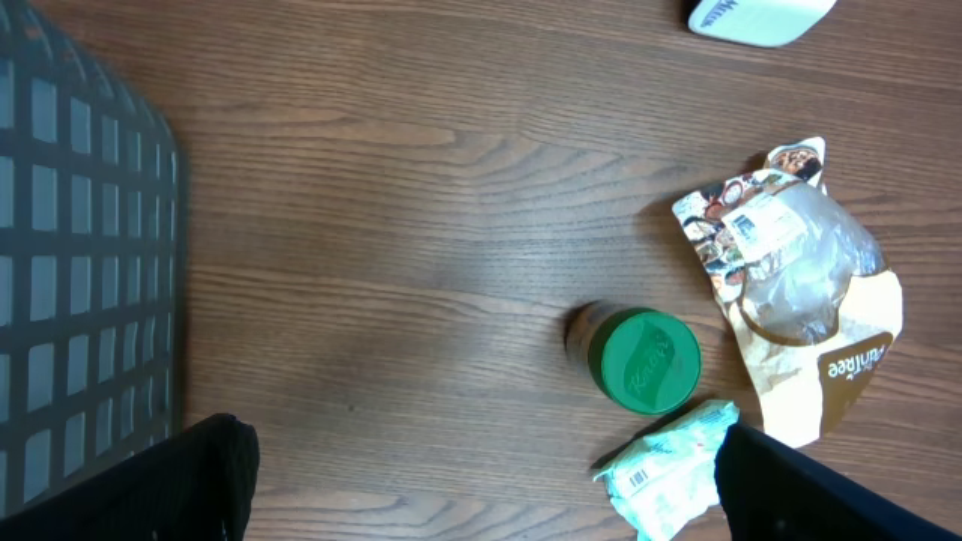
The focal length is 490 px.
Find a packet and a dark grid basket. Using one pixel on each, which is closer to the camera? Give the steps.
Packet: pixel (806, 287), depth ~ 35.9 cm
Dark grid basket: pixel (92, 158), depth ~ 22.0 cm
Depths: 22.0 < 35.9
Answer: dark grid basket
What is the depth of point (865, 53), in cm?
40.1
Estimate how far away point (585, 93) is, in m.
0.38
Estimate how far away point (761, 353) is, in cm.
36.1
